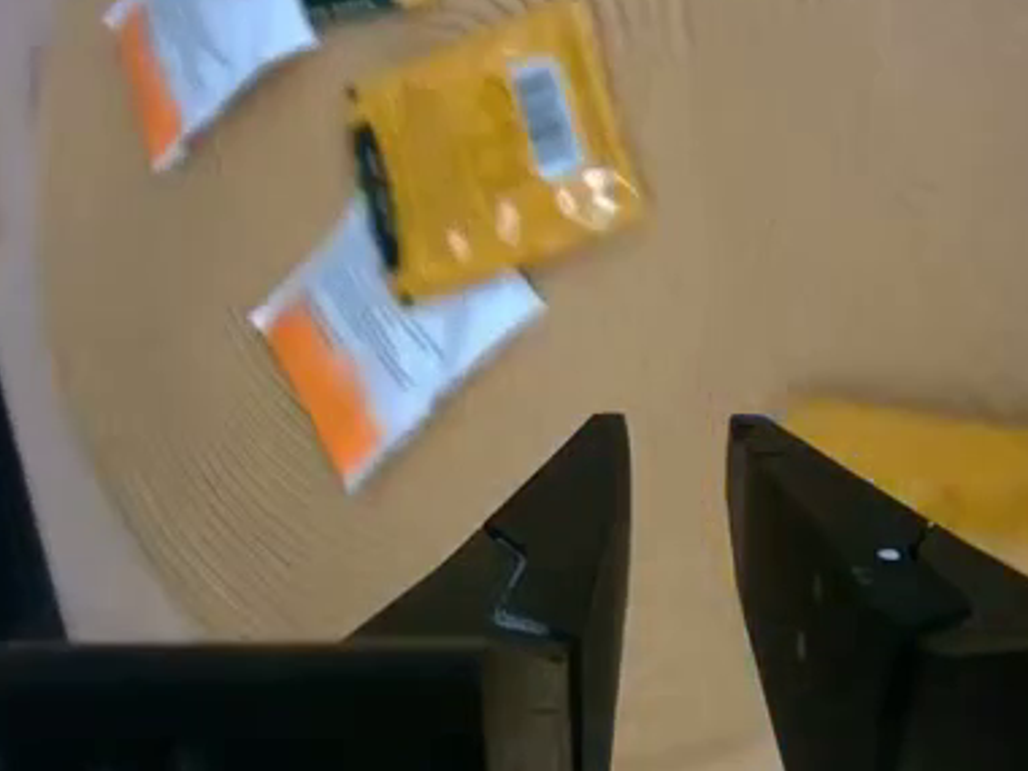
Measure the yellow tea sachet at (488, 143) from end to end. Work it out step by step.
Real size: about 6.1 cm
Endpoints: (459, 45), (524, 263)
Size in the image = sqrt((524 - 459)^2 + (263 - 45)^2) = 227 px
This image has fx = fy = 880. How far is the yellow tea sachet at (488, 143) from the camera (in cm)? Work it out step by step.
Distance = focal length * real size / size in the image = 880 * 6.1 / 227 = 23.6 cm
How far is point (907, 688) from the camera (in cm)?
6.2
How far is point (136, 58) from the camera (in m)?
0.300
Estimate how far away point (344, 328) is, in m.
0.254
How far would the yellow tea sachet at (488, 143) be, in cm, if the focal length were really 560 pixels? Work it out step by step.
Distance = focal length * real size / size in the image = 560 * 6.1 / 227 = 15.0 cm
